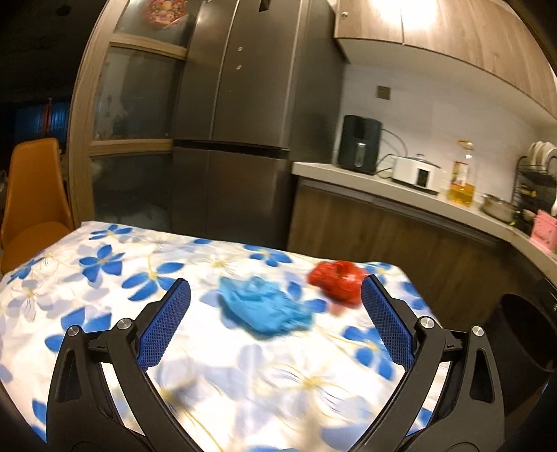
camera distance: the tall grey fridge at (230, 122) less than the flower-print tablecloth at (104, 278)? no
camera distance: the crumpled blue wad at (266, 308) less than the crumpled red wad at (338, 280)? yes
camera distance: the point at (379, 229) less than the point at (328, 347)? no
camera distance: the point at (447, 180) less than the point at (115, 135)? no
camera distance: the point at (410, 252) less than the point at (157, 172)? yes
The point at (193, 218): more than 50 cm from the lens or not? yes
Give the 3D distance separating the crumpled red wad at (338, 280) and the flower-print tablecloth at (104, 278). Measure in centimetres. 35.5 cm
